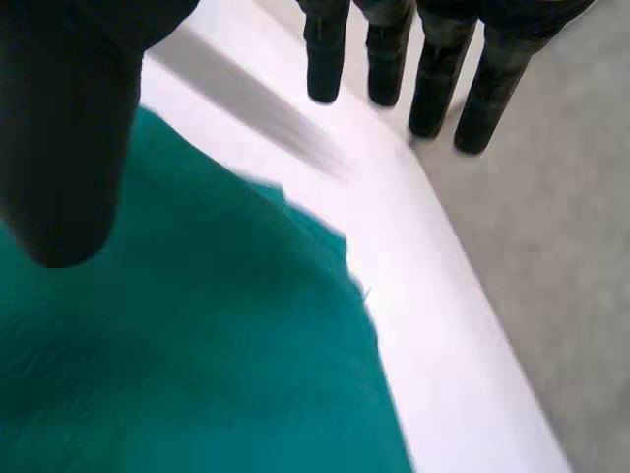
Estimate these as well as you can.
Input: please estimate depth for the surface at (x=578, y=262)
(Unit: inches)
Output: 22.4
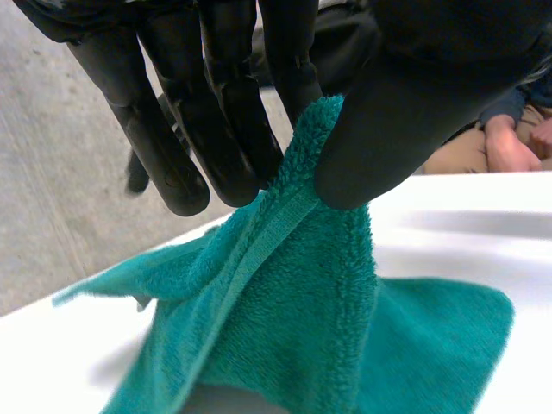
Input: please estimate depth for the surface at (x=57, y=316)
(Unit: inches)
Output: 20.9
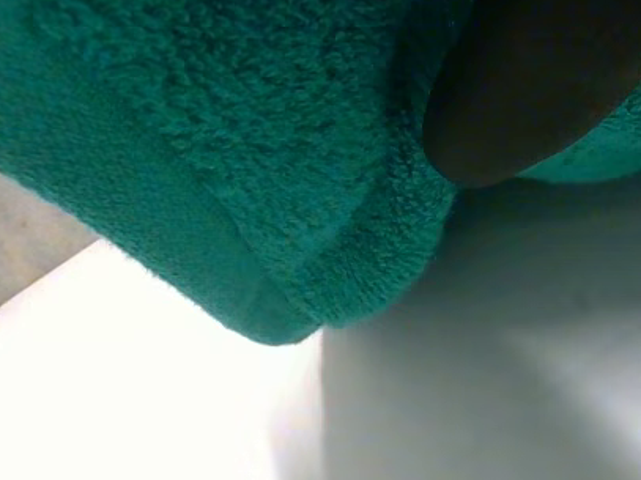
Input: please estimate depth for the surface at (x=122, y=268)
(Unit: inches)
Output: 21.5
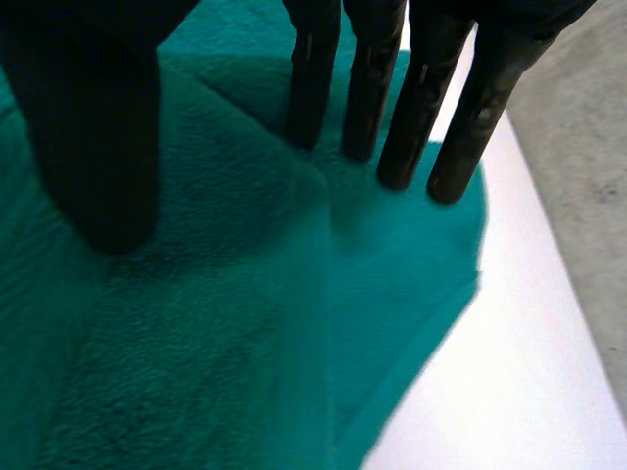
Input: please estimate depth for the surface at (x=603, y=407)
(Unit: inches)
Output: 17.3
